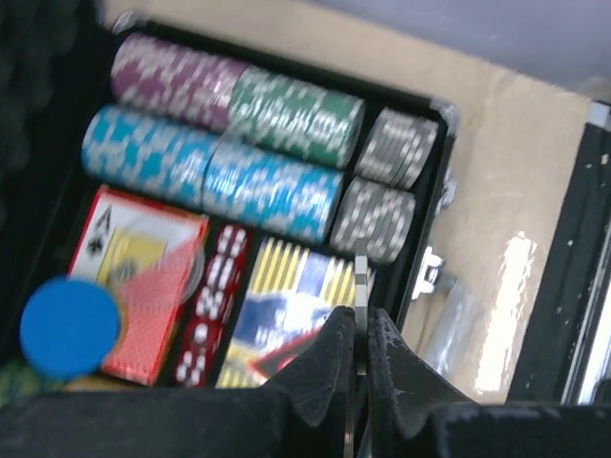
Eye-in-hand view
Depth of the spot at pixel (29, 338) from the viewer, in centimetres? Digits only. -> 27.1
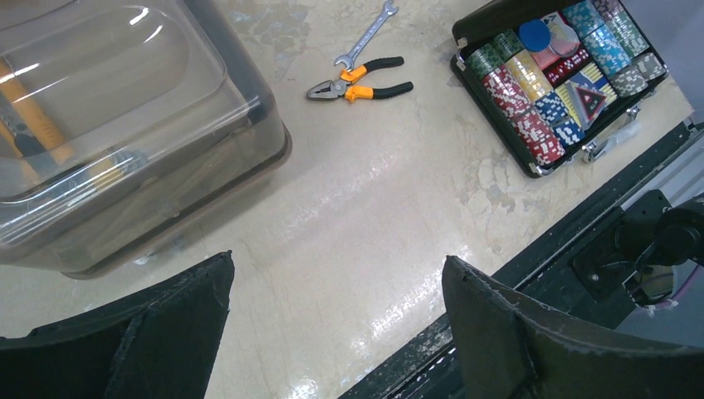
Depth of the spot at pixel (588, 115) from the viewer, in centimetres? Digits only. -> 49.7
